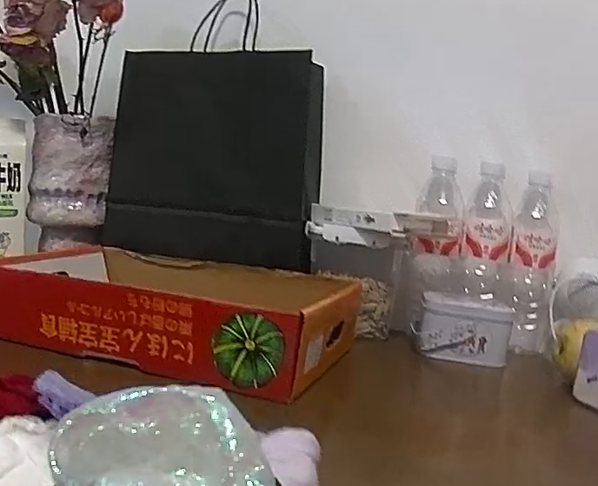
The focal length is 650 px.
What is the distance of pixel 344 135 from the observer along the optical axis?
841 millimetres

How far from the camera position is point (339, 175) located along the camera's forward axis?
0.846m

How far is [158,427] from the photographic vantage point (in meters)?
0.118

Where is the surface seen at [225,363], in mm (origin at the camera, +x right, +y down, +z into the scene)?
(-56, 93, 491)

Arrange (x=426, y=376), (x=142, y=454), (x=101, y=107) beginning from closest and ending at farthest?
1. (x=142, y=454)
2. (x=426, y=376)
3. (x=101, y=107)

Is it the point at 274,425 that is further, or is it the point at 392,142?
the point at 392,142

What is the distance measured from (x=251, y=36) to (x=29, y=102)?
0.312 m

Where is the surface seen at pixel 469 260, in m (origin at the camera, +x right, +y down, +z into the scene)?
(0.208, 0.016, 0.768)

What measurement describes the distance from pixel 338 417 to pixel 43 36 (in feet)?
1.841

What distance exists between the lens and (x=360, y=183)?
33.06 inches

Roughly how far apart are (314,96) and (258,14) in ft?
0.630

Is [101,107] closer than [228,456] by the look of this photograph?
No

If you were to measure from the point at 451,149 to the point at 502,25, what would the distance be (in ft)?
0.602

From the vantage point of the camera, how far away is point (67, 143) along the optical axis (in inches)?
30.75

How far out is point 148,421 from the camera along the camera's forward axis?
0.119m

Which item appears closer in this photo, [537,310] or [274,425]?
[274,425]

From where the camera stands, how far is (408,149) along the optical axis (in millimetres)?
825

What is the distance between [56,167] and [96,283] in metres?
0.329

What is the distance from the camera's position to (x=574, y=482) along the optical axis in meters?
0.385

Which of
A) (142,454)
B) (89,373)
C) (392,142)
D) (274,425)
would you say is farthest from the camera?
(392,142)

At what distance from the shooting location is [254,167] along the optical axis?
0.747m

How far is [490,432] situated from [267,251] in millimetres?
356

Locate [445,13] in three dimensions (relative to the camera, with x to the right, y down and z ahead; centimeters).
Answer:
(20.1, -30.3, 80.4)
